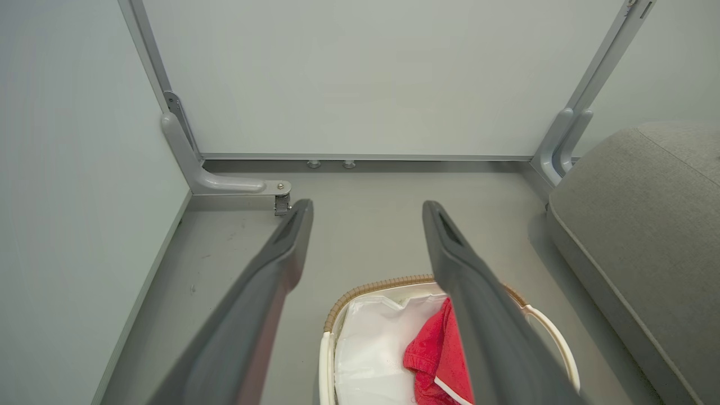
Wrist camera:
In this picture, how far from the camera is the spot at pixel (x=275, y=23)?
50.4 cm
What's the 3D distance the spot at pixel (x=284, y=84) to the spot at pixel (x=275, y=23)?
11.4 cm
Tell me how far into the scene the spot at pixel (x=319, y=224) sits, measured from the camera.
65.1 cm
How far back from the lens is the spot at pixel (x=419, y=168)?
84.3 cm
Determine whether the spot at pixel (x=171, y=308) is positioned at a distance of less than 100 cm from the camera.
yes
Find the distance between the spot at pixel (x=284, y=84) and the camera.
58.3 cm
